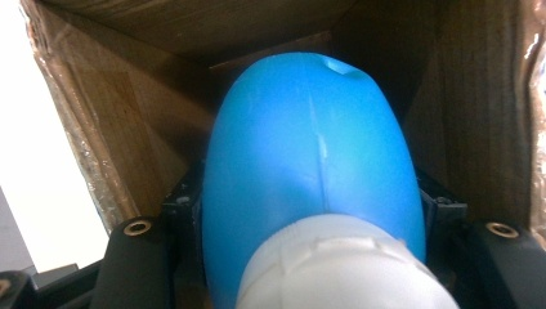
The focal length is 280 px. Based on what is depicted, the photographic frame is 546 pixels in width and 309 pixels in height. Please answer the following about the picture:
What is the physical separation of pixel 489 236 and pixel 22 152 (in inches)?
12.62

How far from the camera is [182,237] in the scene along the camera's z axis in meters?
0.077

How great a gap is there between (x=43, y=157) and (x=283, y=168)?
0.265 m

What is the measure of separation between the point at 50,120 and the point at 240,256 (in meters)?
0.248

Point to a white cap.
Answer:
[341, 264]

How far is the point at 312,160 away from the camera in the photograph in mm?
67

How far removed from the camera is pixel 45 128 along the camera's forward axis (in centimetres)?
23.5

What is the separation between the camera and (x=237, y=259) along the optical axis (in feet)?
0.228

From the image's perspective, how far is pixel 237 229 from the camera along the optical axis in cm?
7.0

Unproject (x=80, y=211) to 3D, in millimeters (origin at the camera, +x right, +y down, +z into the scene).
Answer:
(-172, 51, 248)

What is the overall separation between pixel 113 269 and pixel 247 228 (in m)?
0.030

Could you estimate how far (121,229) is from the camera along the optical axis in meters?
0.069

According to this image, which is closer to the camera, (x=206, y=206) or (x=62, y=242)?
(x=206, y=206)

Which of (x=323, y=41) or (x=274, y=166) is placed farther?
(x=323, y=41)

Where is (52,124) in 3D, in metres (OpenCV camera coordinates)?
(-0.186, -0.026, 0.233)

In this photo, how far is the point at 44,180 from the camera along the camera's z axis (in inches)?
9.61

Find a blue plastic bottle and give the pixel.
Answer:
(309, 140)

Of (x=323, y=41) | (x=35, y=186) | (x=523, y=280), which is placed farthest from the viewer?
(x=35, y=186)

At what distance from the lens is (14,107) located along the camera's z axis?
23.2 cm
